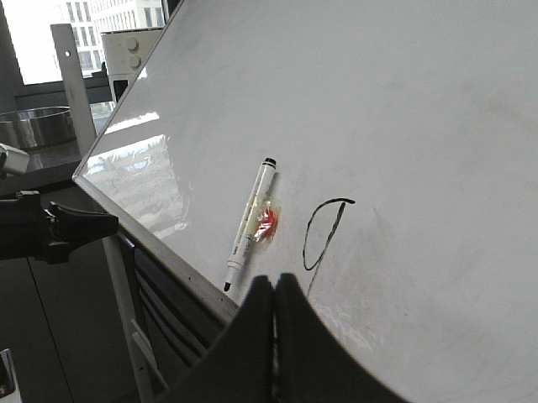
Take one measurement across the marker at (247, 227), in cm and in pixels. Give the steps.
Actual size ≈ 13.7 cm
Opposite edges: (226, 290), (271, 158)
Apparent size = √((271 - 226)² + (290 - 158)²) = 139 px
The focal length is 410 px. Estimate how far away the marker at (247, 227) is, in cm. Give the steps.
Distance from the camera = focal length · actual size / apparent size = 410 · 13.7 / 139 = 40.4 cm
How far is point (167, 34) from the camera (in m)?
0.84
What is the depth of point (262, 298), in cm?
9.8
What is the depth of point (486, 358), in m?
0.24
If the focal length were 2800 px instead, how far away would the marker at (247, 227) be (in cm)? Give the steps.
Distance from the camera = focal length · actual size / apparent size = 2800 · 13.7 / 139 = 276.0 cm
